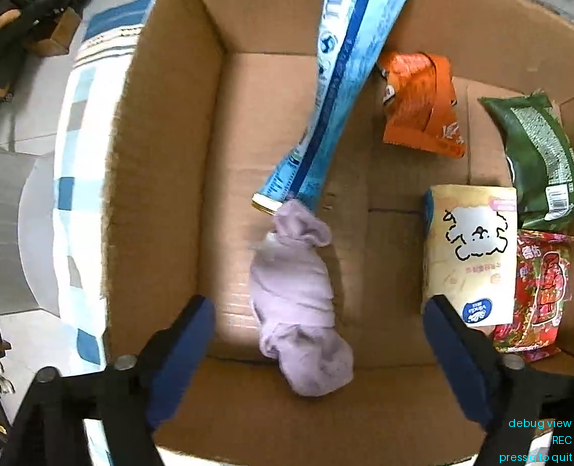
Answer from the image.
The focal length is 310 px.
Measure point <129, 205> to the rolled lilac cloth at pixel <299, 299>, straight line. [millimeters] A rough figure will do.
Looks like 102 mm.
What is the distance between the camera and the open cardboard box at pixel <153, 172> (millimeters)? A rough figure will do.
About 150 mm.
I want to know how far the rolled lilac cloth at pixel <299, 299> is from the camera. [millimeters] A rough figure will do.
I'd estimate 169 mm.
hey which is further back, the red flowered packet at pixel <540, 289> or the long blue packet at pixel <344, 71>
The red flowered packet is more distant.
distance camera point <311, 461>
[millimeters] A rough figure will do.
Roughly 116 mm.
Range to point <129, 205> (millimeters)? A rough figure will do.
132 mm from the camera.
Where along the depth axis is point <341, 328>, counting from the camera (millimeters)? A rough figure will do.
Its depth is about 214 mm.
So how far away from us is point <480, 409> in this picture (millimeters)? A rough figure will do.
About 60 mm from the camera.
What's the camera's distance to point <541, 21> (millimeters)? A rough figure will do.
It's 108 mm away.
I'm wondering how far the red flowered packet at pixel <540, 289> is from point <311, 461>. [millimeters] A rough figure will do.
They're about 197 mm apart.
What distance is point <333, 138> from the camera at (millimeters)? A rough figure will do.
Depth: 160 mm.
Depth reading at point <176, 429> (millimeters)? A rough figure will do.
That's 129 mm.
